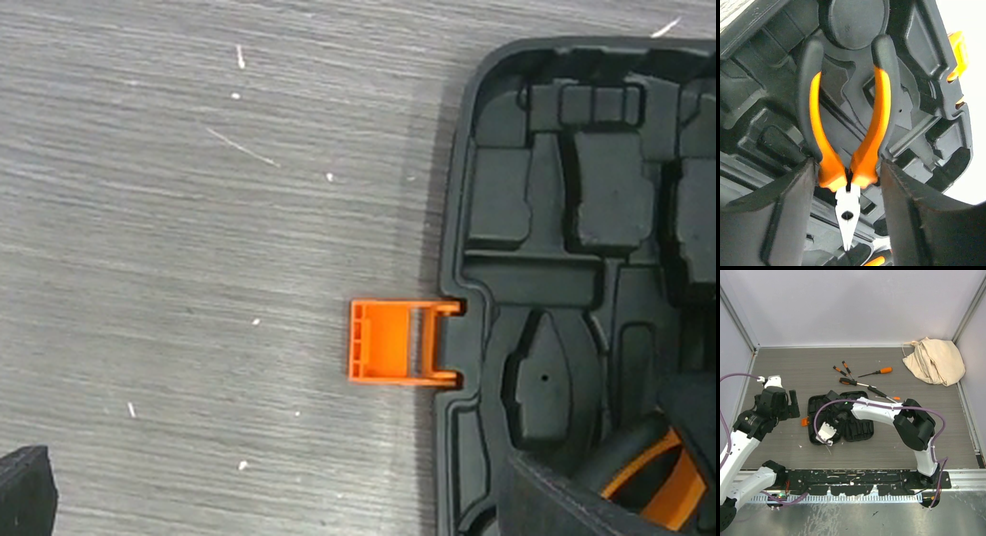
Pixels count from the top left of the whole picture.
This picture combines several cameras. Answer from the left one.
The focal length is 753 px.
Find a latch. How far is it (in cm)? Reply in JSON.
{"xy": [400, 340], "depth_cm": 32.7}
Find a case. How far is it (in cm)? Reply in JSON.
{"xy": [591, 206], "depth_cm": 31.0}
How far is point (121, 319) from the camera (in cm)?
34.0
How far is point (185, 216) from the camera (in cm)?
33.9
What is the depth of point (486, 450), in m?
0.316
